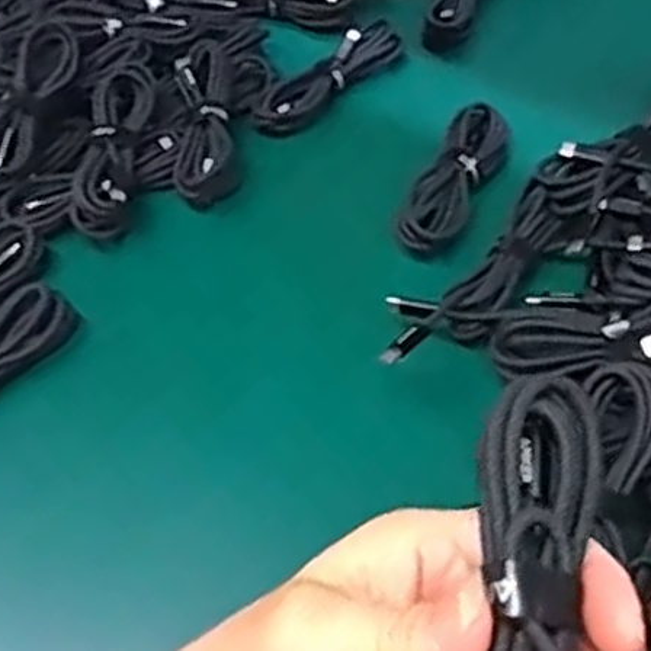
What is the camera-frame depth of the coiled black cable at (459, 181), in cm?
54.2
